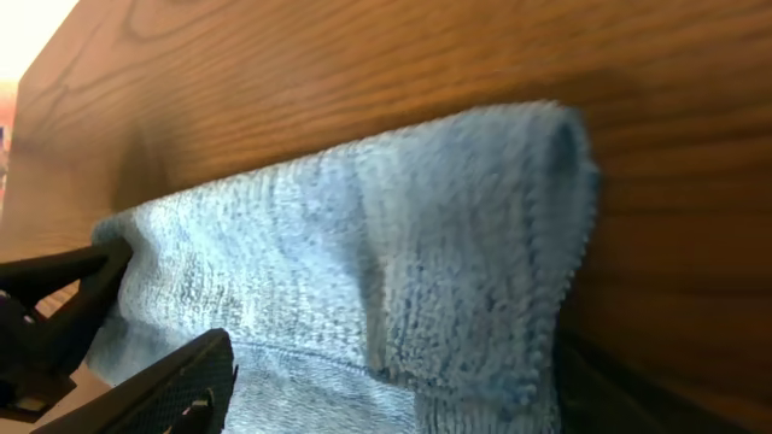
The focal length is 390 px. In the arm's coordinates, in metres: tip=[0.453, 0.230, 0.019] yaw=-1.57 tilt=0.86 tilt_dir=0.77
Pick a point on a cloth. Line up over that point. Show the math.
Cloth: at (376, 257)
Spot straight below the gripper: (401, 353)
Gap right in the picture ≈ -0.010 m
Gap up in the picture ≈ 0.025 m
Picture right, in the arm's axes = (cos(yaw), sin(yaw)) = (cos(-1.57), sin(-1.57)) = (0.001, -1.000)
Picture up, in the arm's axes = (-sin(yaw), cos(yaw)) = (1.000, 0.001)
Move = gap right * picture right + gap up * picture up = -0.010 * (0.001, -1.000) + 0.025 * (1.000, 0.001) = (0.025, 0.010) m
Goal = tip + move = (0.453, 0.230) + (0.025, 0.010) = (0.478, 0.240) m
Length of the move = sqrt(0.025^2 + 0.010^2) = 0.027 m
Lined up to begin with (within 0.02 m)? 0.027 >= 0.02, so no
